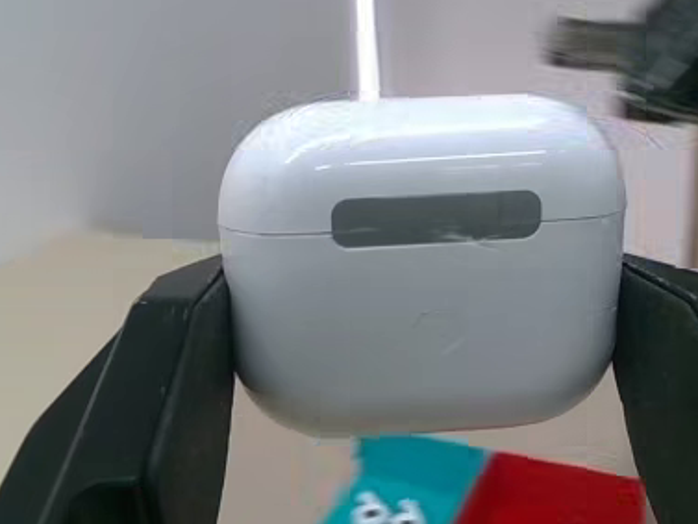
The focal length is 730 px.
Would you say the small glossy white rounded case at x=421, y=247 is wider than 0.02 metres?
[a] Yes
[b] No

a

What's the camera's distance to the small glossy white rounded case at x=421, y=247?
[a] 0.087 metres
[b] 0.053 metres

a

